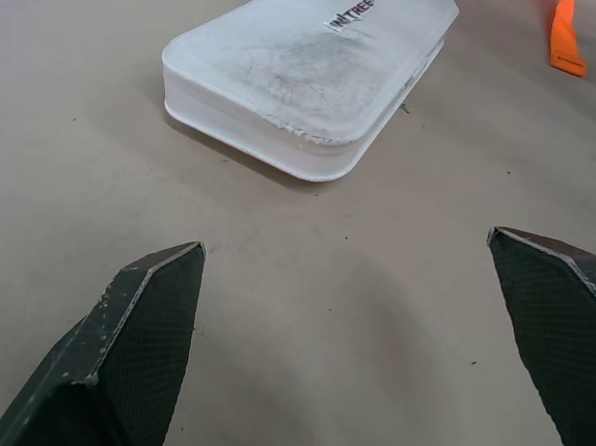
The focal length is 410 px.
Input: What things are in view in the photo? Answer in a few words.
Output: White case, orange item, gripper jaws, tabletop
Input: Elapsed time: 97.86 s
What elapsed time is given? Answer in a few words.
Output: 97.86 s
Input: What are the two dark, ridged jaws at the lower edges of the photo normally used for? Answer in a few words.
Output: Gripping and picking up objects
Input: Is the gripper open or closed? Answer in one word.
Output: Open
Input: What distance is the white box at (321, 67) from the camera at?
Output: Roughly 0.166 metres from the viewpoint.
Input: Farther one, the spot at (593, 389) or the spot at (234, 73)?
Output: That's the spot at (234, 73).
